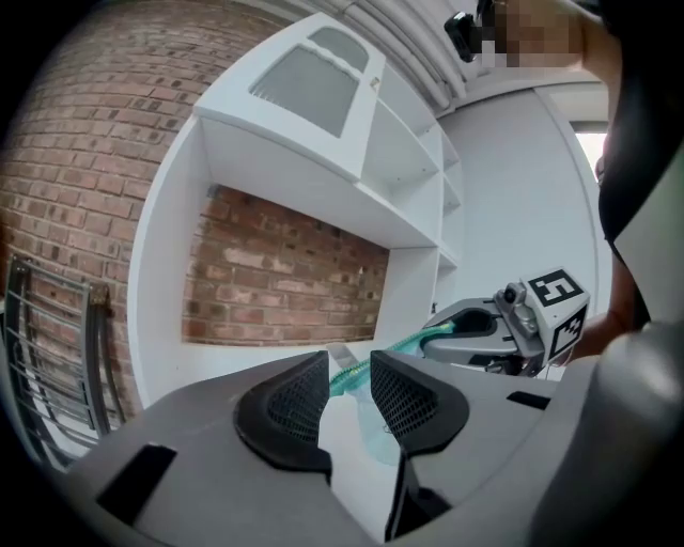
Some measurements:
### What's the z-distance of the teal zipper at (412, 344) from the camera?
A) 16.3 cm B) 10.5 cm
A

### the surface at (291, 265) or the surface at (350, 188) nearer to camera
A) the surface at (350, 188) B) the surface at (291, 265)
A

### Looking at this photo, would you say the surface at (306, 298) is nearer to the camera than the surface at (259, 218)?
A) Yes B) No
B

